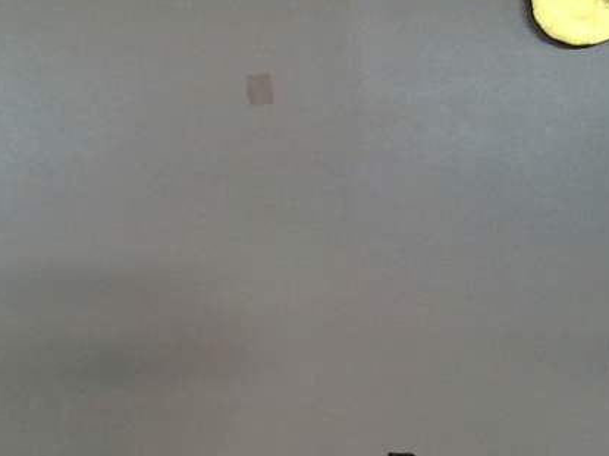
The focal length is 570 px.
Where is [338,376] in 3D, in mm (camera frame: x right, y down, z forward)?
(35, 157, 600)

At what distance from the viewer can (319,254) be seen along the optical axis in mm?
588

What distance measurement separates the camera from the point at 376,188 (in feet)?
1.910

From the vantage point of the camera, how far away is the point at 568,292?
59.3cm

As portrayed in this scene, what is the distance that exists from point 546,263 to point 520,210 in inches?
2.37

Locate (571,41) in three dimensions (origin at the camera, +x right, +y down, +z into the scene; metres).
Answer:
(0.248, -0.173, 0.557)

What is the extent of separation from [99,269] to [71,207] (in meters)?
0.072

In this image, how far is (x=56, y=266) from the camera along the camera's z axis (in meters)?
0.590

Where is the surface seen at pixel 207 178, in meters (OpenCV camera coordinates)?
(-0.100, -0.051, 0.581)

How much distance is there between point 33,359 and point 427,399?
16.95 inches

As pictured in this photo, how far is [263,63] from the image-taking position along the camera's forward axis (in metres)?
0.572

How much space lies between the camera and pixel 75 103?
57.5cm

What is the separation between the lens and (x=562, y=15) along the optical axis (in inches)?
21.82

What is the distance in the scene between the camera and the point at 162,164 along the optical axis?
22.85 inches

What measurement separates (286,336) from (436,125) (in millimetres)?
262

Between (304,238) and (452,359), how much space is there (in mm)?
199

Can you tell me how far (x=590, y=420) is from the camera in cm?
60.4

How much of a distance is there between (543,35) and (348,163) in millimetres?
220
